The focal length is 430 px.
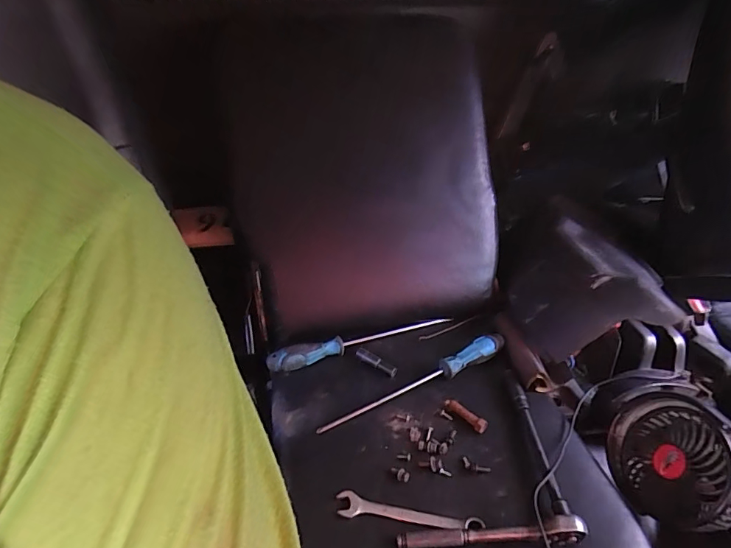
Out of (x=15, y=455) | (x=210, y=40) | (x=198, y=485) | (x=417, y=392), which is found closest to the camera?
(x=15, y=455)

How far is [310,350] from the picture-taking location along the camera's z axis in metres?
0.621

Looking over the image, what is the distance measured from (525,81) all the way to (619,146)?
0.309 metres

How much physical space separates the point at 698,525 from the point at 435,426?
0.979 ft

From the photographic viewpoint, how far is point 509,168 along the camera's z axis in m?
0.947

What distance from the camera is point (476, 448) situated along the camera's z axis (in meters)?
0.544

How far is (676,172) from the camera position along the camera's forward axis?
1.020 m

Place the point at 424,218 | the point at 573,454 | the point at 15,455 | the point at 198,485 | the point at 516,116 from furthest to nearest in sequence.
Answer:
1. the point at 516,116
2. the point at 424,218
3. the point at 573,454
4. the point at 198,485
5. the point at 15,455

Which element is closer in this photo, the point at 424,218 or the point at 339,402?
the point at 339,402

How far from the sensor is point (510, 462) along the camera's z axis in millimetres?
524

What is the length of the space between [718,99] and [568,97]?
0.983 ft

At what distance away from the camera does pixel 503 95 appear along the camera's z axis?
0.893m

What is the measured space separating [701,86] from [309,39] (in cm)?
79.7

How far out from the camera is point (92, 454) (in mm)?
132

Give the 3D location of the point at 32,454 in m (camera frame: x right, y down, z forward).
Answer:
(-0.095, 0.052, 0.124)

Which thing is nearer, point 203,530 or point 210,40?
point 203,530

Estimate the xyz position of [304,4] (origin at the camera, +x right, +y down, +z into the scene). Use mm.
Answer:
(-111, -492, 792)

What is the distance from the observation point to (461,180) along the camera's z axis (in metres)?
0.673

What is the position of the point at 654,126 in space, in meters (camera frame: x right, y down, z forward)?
(0.643, -0.329, 0.965)

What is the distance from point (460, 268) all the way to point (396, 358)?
0.173 meters

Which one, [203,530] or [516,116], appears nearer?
[203,530]

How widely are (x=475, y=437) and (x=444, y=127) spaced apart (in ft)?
1.502

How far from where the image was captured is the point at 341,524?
471mm
